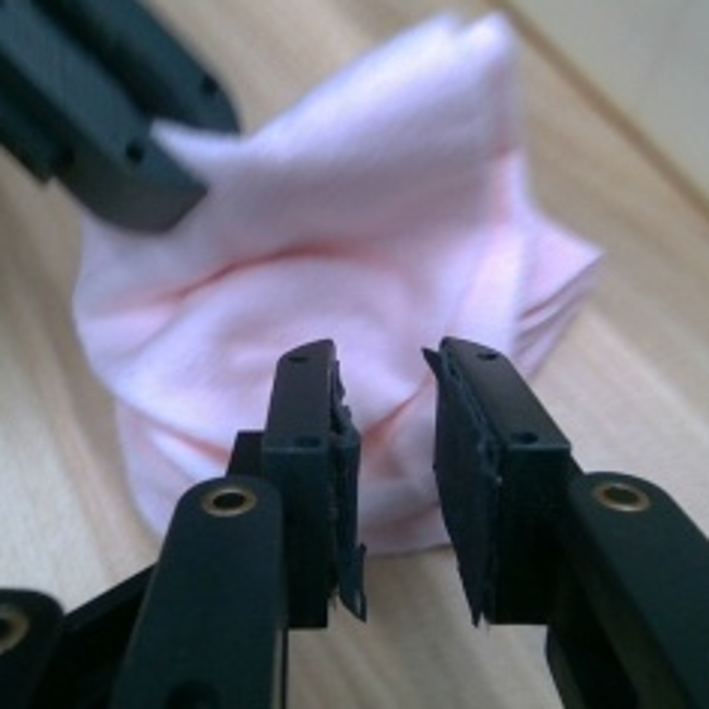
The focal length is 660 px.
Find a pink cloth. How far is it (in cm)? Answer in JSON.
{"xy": [343, 289], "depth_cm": 10.4}
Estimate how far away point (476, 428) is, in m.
0.076
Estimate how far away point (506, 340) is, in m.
0.111
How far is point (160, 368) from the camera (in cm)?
10.3
